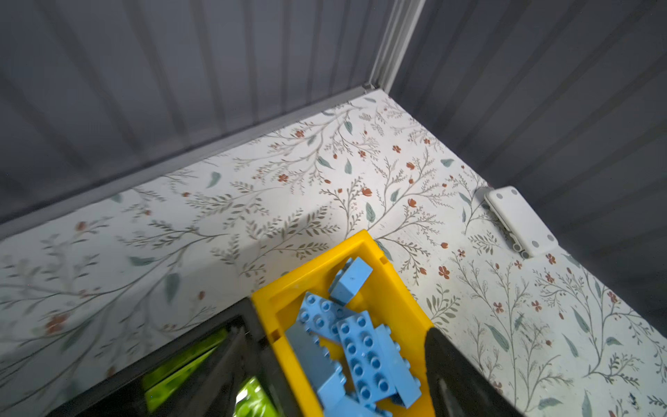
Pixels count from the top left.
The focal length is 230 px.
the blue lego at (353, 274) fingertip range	12.4 cm.
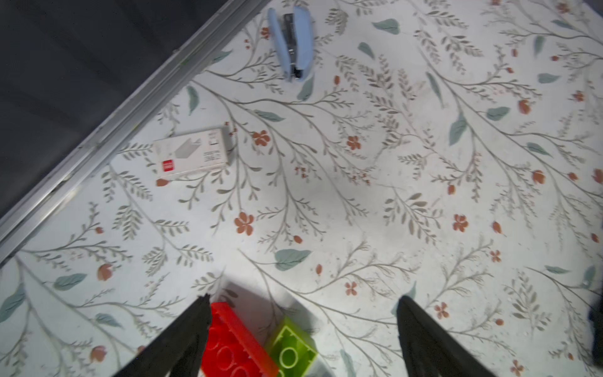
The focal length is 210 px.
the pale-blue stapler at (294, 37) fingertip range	20.4 cm.
